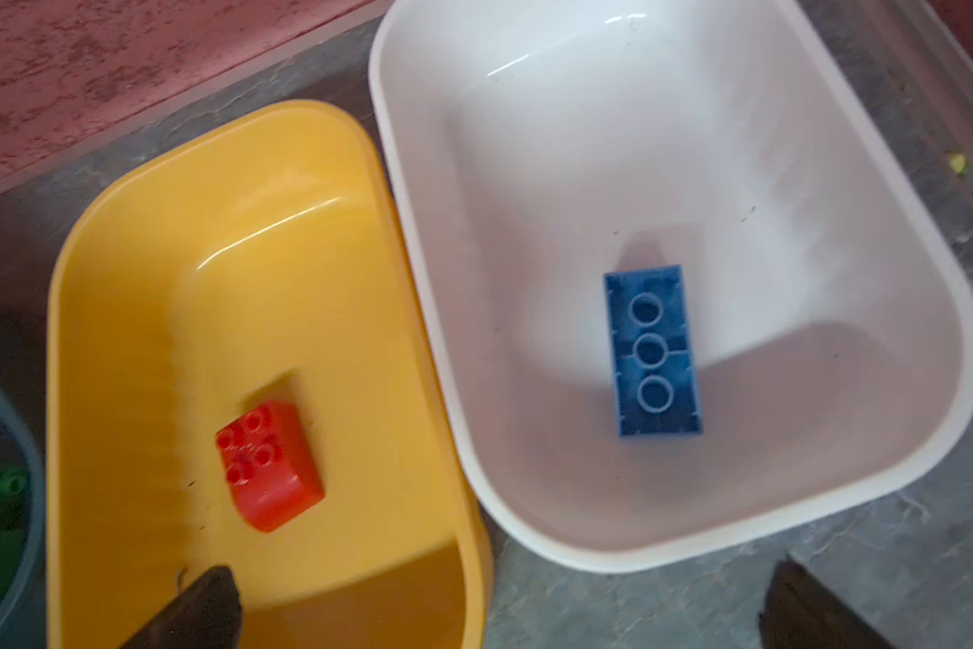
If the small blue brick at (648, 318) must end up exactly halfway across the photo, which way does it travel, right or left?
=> left
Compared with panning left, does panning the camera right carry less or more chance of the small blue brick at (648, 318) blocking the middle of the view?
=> more
